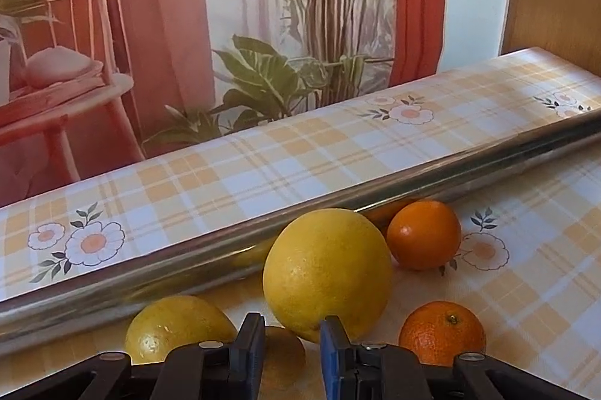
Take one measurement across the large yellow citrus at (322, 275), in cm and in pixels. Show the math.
Physical size ≈ 5.5 cm
Edge pixels: (262, 281), (393, 268)
Apparent size = √((393 - 262)² + (281 - 268)²) = 132 px
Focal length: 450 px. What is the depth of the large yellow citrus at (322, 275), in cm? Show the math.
Distance = focal length × physical size / apparent size = 450 × 5.5 / 132 = 18.8 cm
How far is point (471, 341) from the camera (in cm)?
16.5
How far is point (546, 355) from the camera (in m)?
0.184
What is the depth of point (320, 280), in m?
0.170
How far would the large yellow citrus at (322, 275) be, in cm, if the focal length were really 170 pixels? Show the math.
Distance = focal length × physical size / apparent size = 170 × 5.5 / 132 = 7.1 cm
